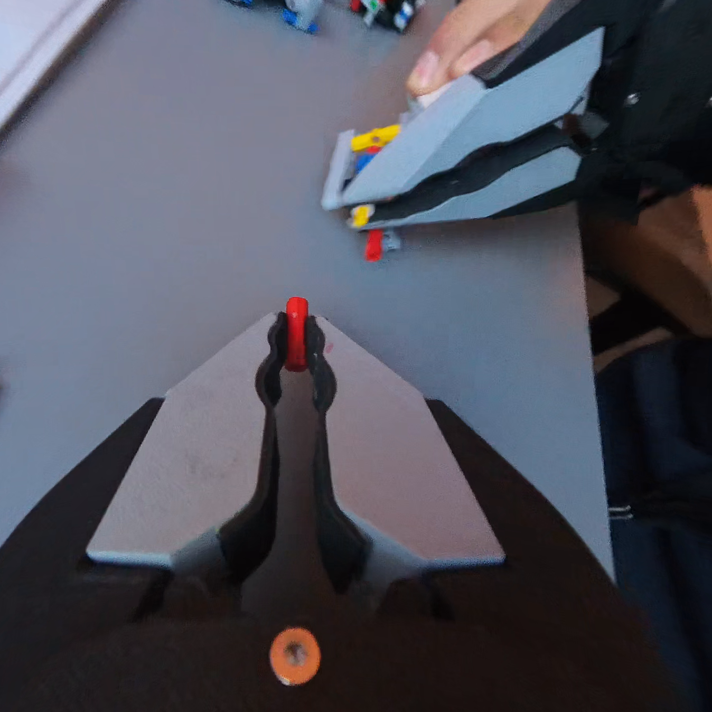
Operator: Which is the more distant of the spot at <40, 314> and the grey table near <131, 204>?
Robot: the grey table near <131, 204>
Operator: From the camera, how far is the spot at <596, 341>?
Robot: About 58.1 centimeters.
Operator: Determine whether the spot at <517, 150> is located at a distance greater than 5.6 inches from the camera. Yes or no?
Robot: Yes.
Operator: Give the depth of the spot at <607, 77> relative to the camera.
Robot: I'd estimate 18.3 centimeters.
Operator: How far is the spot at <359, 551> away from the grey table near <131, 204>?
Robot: About 15.9 centimeters apart.
